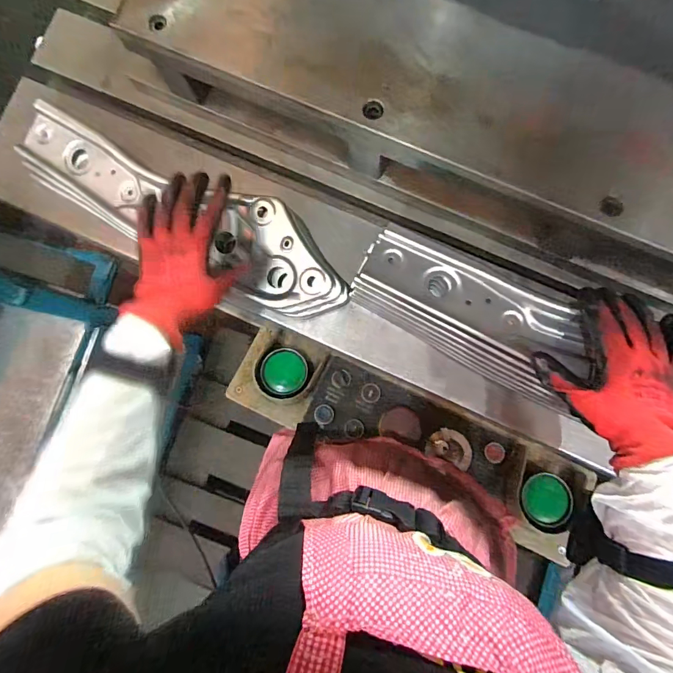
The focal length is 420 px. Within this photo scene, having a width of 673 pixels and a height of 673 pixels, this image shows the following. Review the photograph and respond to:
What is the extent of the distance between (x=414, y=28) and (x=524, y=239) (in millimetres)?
255

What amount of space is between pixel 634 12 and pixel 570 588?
0.514 m

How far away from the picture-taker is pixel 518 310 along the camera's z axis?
44.3 centimetres

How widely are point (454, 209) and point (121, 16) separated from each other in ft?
1.367

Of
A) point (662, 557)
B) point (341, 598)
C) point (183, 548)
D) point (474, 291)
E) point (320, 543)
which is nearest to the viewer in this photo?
point (341, 598)

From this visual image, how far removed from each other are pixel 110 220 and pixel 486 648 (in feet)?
1.897

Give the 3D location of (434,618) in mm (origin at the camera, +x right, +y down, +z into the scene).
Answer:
(56, 161, 238)

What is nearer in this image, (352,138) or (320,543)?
(320,543)

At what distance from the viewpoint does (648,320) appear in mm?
410

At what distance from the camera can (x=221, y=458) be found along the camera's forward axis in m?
1.498

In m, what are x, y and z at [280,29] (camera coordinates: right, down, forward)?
(-0.057, -0.313, 0.426)

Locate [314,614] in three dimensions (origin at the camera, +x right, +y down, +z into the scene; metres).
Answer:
(-0.012, 0.149, 0.225)

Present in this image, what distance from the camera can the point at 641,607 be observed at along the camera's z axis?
1.110ft

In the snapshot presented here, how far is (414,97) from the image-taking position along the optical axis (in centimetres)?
42.2

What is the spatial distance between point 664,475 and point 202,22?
1.977 feet

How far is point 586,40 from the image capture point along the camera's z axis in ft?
1.238

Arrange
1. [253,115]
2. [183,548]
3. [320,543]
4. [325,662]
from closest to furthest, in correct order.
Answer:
[325,662]
[320,543]
[253,115]
[183,548]

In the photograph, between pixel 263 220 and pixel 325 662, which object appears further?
pixel 263 220

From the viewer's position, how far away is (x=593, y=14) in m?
0.363

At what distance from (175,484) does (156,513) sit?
101 mm

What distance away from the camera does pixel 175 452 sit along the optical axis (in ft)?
4.643

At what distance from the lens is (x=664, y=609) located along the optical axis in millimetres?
336
